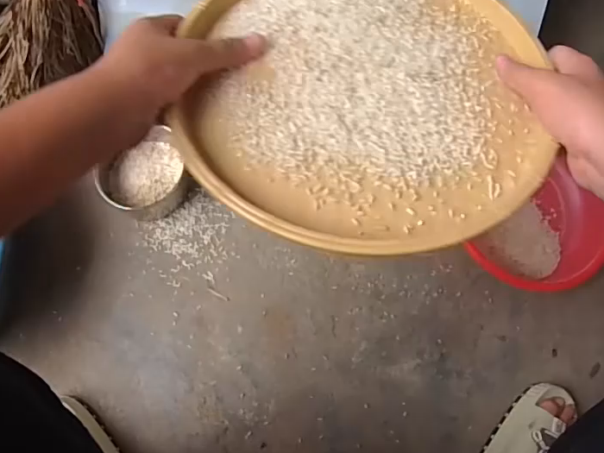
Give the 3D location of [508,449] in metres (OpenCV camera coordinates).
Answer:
(0.257, 0.271, 0.580)

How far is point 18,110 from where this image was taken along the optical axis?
0.243 m

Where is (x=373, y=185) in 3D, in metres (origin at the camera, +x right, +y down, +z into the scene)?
(0.043, -0.025, 0.318)

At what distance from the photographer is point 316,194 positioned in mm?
316

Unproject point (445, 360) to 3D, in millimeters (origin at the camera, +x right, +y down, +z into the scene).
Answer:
(187, 172, 660)

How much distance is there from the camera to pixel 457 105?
1.123 feet

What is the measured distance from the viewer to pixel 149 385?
643mm

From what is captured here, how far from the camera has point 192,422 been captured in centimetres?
62.7

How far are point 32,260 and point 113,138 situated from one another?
0.459 meters

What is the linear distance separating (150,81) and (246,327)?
429 millimetres

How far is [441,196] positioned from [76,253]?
21.14 inches

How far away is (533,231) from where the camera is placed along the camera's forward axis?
2.301 ft

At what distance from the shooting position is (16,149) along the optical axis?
242 millimetres

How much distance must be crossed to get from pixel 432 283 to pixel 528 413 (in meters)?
0.216

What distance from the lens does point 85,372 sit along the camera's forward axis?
2.107 ft

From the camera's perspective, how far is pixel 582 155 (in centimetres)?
28.8
